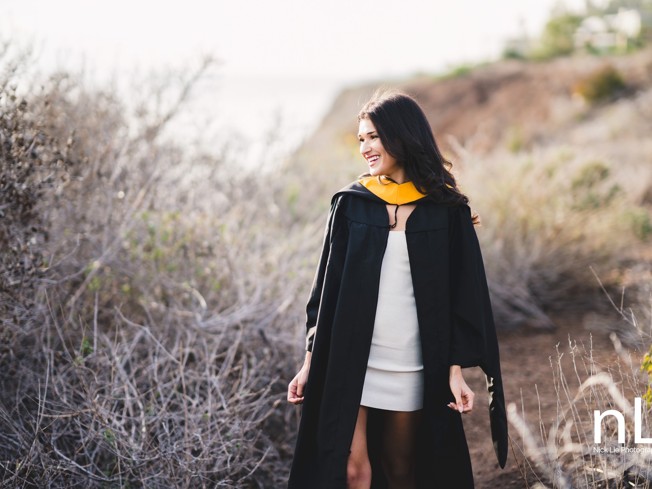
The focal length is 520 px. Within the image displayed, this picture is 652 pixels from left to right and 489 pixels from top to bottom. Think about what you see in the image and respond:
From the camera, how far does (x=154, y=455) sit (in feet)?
8.34

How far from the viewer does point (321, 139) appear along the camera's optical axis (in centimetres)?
2350

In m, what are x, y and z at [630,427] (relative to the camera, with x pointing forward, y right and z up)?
(2.51, 1.48, -0.89)

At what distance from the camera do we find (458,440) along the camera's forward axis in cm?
207

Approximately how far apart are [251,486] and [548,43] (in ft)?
109

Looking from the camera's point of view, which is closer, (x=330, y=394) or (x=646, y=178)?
(x=330, y=394)

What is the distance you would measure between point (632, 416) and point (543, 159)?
13.9ft

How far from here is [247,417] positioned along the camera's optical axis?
10.3ft

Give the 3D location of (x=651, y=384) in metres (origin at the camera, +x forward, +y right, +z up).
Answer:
(2.27, 1.43, -0.61)

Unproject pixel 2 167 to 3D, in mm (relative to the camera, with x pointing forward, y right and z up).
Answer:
(2967, -1871, 444)

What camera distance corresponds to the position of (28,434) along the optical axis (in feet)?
8.20

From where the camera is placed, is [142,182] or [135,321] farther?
[142,182]

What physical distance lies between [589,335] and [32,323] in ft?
13.9

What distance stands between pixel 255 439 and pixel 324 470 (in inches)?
30.0

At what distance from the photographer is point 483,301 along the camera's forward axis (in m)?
2.04

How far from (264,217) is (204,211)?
1242 millimetres

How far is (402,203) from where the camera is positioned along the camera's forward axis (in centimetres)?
205

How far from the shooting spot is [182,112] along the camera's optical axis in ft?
18.0

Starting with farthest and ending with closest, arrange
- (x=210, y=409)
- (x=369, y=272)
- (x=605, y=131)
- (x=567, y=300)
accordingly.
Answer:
(x=605, y=131), (x=567, y=300), (x=210, y=409), (x=369, y=272)

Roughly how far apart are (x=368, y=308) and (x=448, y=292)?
32 cm

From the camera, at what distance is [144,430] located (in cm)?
251

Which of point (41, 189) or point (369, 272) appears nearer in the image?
point (369, 272)

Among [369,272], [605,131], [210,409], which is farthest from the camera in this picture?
[605,131]
